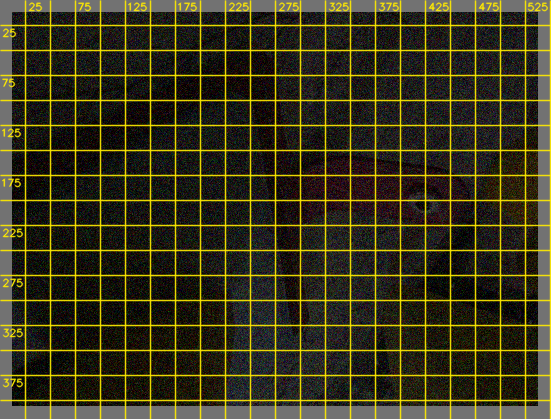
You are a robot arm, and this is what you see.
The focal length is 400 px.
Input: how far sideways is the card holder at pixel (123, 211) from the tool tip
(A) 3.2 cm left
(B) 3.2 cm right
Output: A
